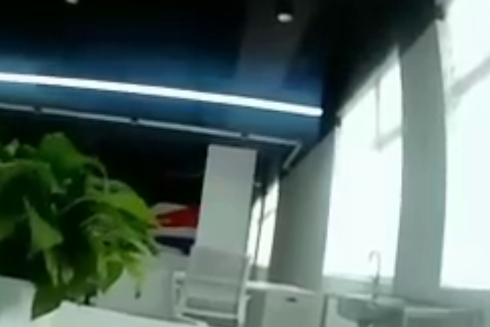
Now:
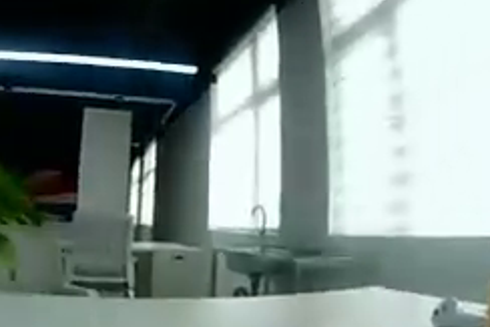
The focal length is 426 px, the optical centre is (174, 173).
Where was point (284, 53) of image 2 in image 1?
[406, 97]
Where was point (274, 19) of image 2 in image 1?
[396, 62]
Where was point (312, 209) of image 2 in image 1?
[425, 259]
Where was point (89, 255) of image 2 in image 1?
[203, 289]
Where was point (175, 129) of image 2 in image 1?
[298, 171]
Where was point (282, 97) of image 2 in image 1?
[403, 142]
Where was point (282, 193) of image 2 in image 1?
[398, 241]
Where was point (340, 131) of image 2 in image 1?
[457, 178]
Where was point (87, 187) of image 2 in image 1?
[207, 222]
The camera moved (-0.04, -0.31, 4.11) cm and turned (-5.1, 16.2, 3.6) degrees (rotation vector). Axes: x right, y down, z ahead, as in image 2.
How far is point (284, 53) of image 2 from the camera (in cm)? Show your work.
Match in image 1: (406, 97)
Lens distortion: too large to triangulate
Estimated depth ≈ 311.6 cm
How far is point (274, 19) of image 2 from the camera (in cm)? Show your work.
Match in image 1: (396, 62)
Lens distortion: too large to triangulate
Estimated depth ≈ 338.0 cm
